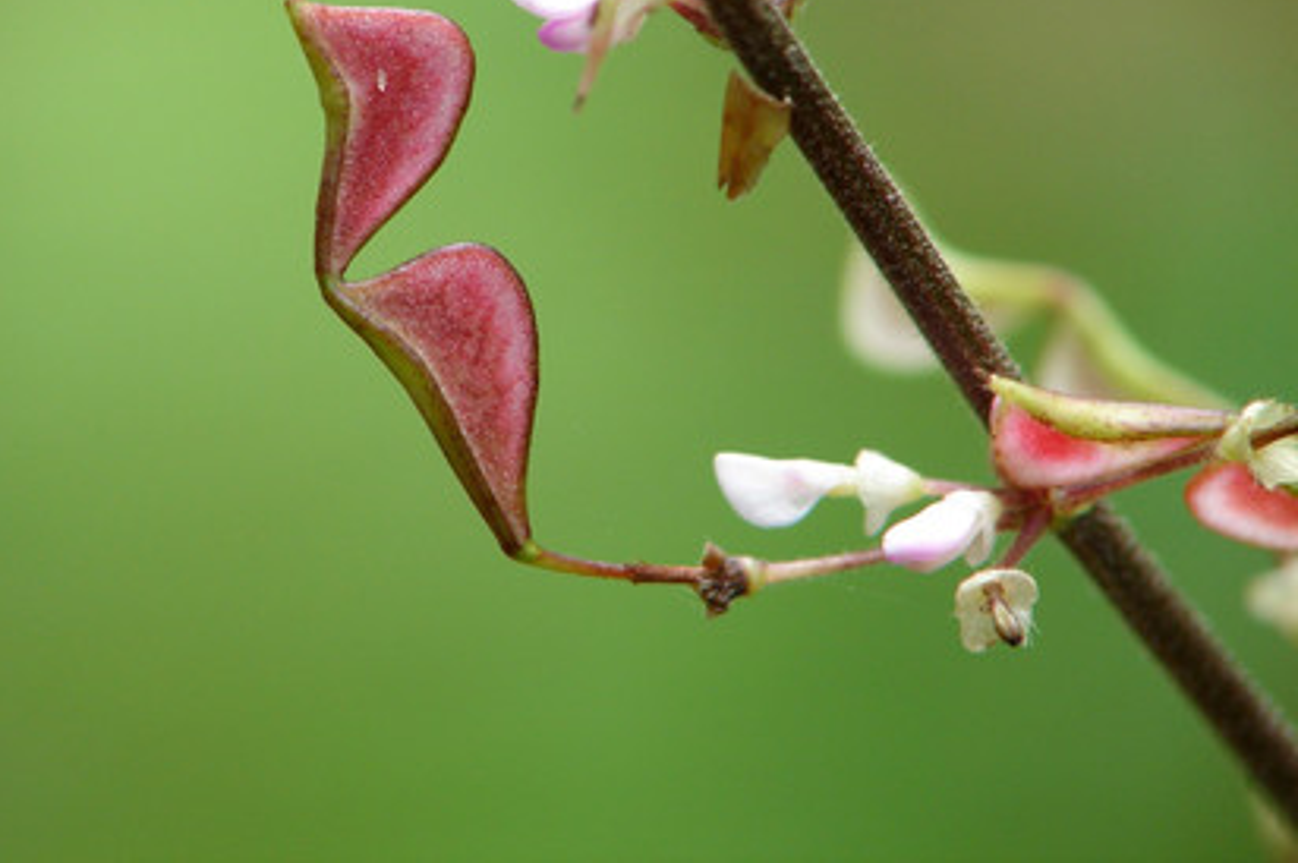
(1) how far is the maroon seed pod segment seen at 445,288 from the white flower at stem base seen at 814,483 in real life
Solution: ~1 cm
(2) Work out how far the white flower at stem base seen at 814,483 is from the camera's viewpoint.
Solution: ~7 cm
